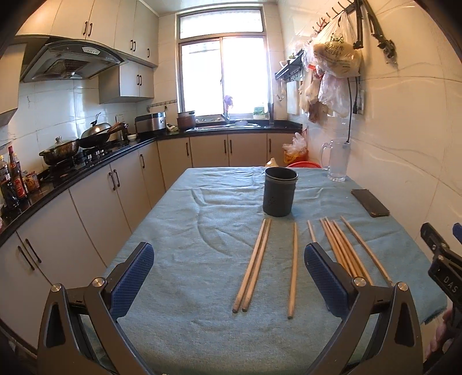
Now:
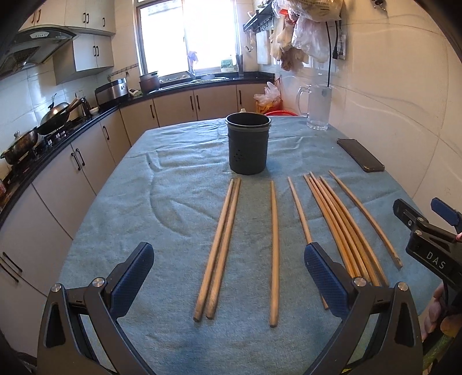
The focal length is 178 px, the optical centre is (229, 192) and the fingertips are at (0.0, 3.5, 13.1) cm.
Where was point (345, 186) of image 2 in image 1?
[352, 229]
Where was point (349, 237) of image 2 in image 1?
[350, 265]
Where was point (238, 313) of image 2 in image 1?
[265, 309]
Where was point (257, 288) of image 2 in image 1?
[280, 293]
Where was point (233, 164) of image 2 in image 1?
[266, 208]
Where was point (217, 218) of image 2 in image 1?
[252, 245]
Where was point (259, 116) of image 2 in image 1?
[289, 170]
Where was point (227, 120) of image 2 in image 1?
[264, 172]
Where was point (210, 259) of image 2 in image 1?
[247, 272]
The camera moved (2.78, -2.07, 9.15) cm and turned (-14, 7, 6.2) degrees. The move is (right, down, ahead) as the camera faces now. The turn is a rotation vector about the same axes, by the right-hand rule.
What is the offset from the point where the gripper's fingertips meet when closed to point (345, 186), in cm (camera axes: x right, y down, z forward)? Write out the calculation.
In image 1: (352, 229)
Lens distortion: too large to triangulate
Depth by eye ≈ 27.9 cm
Right of the camera ≈ 21.4 cm
Down from the camera ≈ -1.0 cm
Offset = (right, down, depth) − fingertips = (21.4, -1.0, 27.9) − (0.0, 3.5, 13.1) = (21.4, -4.5, 14.8) cm
Between the fingers? no
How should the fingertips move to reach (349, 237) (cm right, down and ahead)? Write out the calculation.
In image 1: (350, 265)
Lens distortion: too large to triangulate
Depth by eye ≈ 19.7 cm
Right of the camera ≈ 16.4 cm
Down from the camera ≈ 6.3 cm
Offset = (right, down, depth) − fingertips = (16.4, 6.3, 19.7) − (0.0, 3.5, 13.1) = (16.4, 2.8, 6.6) cm
Between the fingers? no
